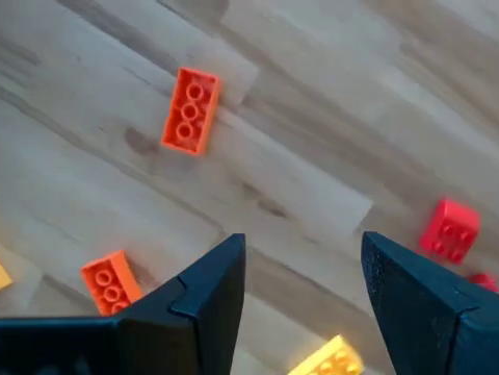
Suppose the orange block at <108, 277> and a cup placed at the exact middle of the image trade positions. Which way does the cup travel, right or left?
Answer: left
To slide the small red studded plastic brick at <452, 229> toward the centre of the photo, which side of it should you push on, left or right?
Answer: right
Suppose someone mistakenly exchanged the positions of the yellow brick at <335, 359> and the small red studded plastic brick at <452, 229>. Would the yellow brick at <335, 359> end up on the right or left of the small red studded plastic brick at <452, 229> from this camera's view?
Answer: right
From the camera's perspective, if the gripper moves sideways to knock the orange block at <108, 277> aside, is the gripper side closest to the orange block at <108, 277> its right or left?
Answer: left
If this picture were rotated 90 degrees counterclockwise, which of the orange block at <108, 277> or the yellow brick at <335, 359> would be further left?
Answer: the orange block
